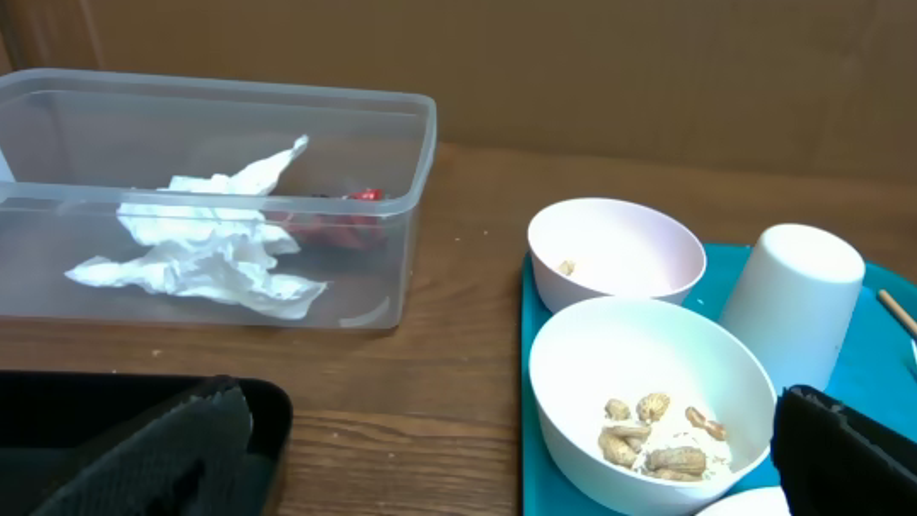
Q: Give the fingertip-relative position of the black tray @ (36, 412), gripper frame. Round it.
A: Getting the fingertips onto the black tray requires moving 0.22 meters left, 0.12 meters down and 0.11 meters forward.
